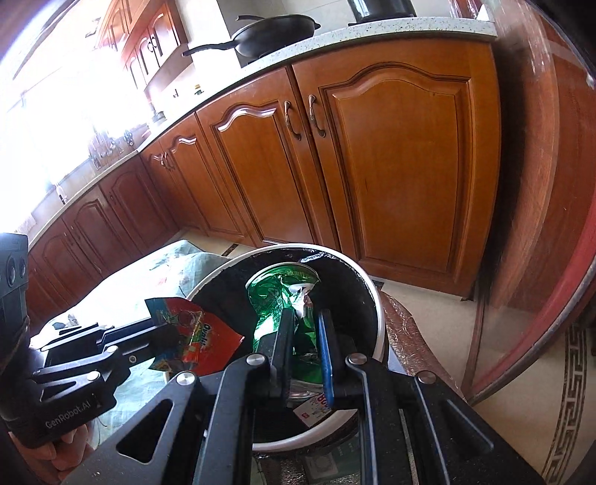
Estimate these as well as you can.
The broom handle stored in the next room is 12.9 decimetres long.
The bin near column 376, row 321 closer than the spot at pixel column 463, row 160? Yes or no? -> Yes
Does the spot at pixel column 145, row 222 lie beyond 1000mm of the camera? Yes or no? -> Yes
What's the camera's distance to the can near column 276, row 295, in millimetres? -> About 142mm.
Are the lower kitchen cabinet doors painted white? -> No, they're brown.
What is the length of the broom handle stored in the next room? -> The broom handle is 12.9 decimetres long.
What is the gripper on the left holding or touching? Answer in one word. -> Wrapper
Which is farther out, the wrapper near column 194, row 343 or the spot at pixel column 217, row 216? -> The spot at pixel column 217, row 216.
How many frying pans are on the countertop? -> There is one frying pan on the countertop.
